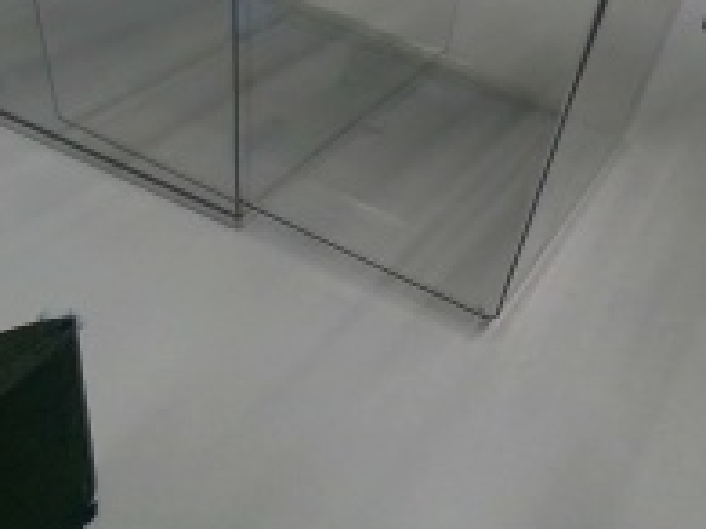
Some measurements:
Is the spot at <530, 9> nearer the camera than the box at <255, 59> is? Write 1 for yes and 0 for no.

1

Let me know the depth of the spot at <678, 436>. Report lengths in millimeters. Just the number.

198

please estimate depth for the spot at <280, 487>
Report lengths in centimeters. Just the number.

17.9

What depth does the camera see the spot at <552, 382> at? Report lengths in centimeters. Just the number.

21.0

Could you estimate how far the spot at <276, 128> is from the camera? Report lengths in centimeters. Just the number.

22.4

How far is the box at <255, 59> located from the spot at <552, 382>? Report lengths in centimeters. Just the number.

11.7

